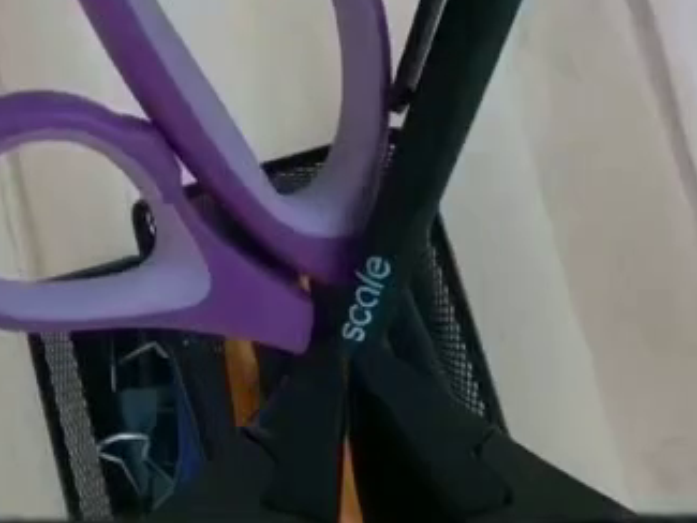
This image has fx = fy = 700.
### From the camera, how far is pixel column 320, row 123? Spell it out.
Twenty-three centimetres

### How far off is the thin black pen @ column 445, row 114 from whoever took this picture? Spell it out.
Eleven centimetres

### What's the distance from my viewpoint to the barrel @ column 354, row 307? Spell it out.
Twelve centimetres

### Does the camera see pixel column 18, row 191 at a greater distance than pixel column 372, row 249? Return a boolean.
True

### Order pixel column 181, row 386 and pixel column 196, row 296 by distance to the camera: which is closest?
Pixel column 196, row 296

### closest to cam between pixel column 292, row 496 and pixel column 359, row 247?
Pixel column 292, row 496

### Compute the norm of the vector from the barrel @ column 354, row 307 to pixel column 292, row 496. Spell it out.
Six centimetres

